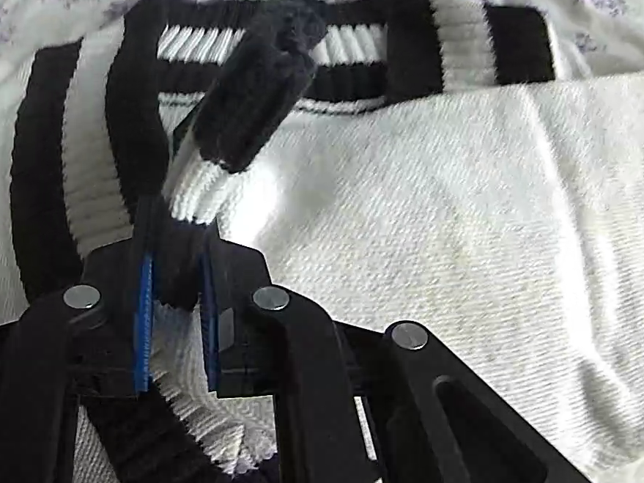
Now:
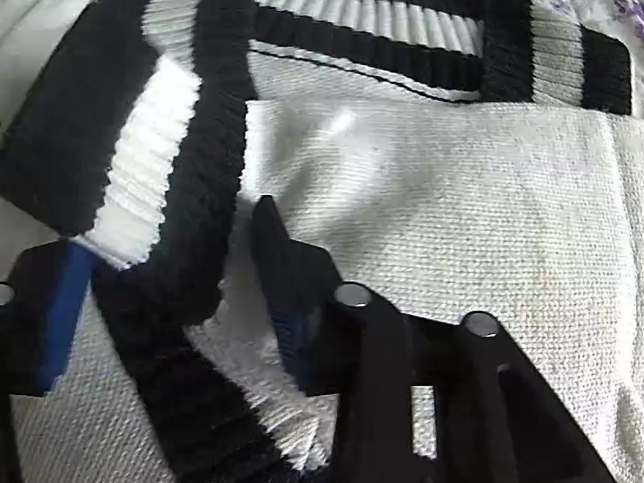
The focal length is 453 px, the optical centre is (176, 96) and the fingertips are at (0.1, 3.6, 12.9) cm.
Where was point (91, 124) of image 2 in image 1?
[34, 201]
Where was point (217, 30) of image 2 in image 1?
[126, 94]
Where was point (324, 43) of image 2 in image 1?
[228, 84]
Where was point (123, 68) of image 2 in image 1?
[53, 145]
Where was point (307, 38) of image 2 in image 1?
[212, 82]
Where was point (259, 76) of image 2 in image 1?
[171, 127]
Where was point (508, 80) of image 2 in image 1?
[413, 78]
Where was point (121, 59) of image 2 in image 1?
[51, 137]
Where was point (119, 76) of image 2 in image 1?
[51, 153]
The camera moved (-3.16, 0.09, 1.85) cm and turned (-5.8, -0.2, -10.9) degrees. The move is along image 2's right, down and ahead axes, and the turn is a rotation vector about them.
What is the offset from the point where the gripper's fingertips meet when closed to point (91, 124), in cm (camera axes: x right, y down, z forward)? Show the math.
Match in image 1: (34, 201)
Lens distortion: too large to triangulate
Depth by eye ≈ 13.9 cm
Right of the camera = (x - centre x) × depth / focal length = (91 - 176) × 13.9 / 453 = -2.6 cm
Down from the camera = (y - centre y) × depth / focal length = (124 - 96) × 13.9 / 453 = 0.9 cm
Offset = (right, down, depth) - fingertips = (-2.6, 0.9, 13.9) - (0.1, 3.6, 12.9) = (-2.7, -2.7, 1.0) cm
Between the fingers? no
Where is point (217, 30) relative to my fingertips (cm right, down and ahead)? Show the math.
Match in image 1: (126, 94)
Lens distortion: small
With the camera's turn undone = (126, 94) rotated by (5.8, 0.2, 10.9) degrees = (133, 39)
Shift in x = 133 - 217 = -84 px
Pixels from centre = 133 - 176 = -43 px
Depth = (focal length × move right - pixels from centre × move ahead) / shift = (453 × (-3.16) - (-43) × 1.85) / (-84) = (-1431.48 - (-79.55)) / (-84) = -1351.93 / (-84) = 16.1 cm
Right of the camera = (x - centre x) × depth / focal length = (217 - 176) × 16.1 / 453 = 1.5 cm
Down from the camera = (y - centre y) × depth / focal length = (30 - 96) × 16.1 / 453 = -2.3 cm
Offset = (right, down, depth) - fingertips = (1.5, -2.3, 16.1) - (0.1, 3.6, 12.9) = (1.4, -5.9, 3.2) cm
Between the fingers? no
